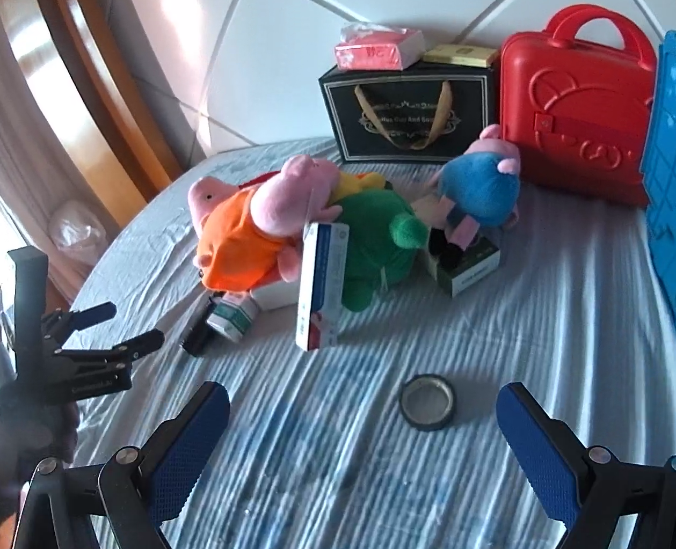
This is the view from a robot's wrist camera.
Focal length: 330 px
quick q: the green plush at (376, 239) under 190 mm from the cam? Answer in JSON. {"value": false}
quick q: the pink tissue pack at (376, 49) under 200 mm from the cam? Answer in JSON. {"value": false}
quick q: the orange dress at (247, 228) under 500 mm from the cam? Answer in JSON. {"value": true}
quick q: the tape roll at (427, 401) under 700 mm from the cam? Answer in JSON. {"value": true}
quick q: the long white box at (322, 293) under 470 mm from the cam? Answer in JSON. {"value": true}
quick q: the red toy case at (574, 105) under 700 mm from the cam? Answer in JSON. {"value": true}
